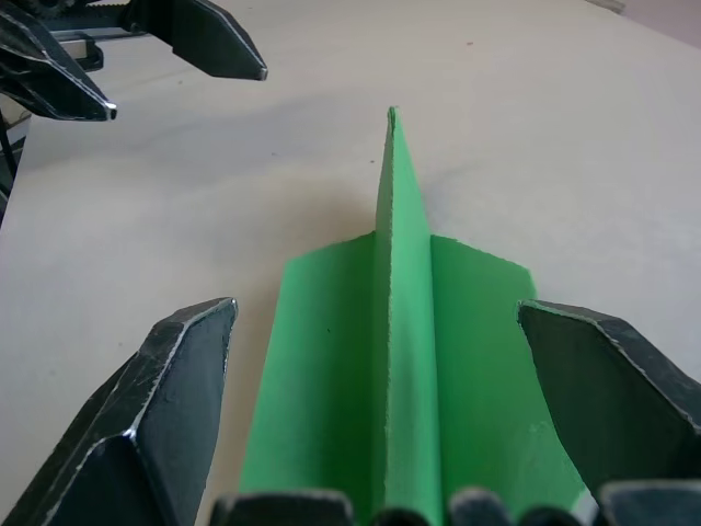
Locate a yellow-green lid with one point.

I can't see the yellow-green lid here.

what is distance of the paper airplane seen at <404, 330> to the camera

The paper airplane seen at <404, 330> sits about 118 mm away.

